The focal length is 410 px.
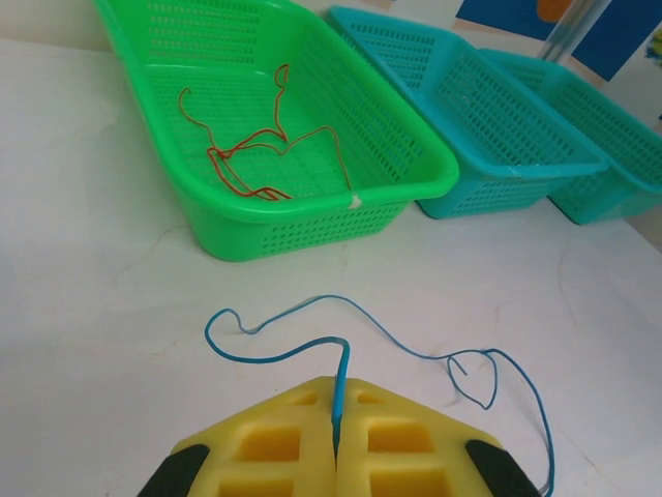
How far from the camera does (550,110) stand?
1.846ft

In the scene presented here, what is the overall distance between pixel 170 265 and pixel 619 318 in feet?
1.616

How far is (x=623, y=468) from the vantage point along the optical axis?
1.089 ft

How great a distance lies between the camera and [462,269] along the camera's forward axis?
1.418 feet

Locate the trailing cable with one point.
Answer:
[339, 378]

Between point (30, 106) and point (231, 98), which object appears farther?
point (231, 98)

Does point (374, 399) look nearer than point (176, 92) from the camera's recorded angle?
Yes

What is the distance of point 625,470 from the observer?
1.087 ft

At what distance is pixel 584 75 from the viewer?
76.5cm

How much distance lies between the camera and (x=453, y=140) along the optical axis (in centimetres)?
38.7

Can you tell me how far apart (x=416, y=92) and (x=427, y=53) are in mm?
64

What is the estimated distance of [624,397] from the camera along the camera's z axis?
387 millimetres

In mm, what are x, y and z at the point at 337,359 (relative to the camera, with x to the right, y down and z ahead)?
(5, 85, 310)

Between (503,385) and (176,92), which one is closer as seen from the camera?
(503,385)

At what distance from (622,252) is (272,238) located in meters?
0.538

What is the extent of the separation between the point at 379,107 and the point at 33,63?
362 mm

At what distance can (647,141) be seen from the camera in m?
0.675

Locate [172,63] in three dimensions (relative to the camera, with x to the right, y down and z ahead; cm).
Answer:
(-19.2, -22.2, 48.7)
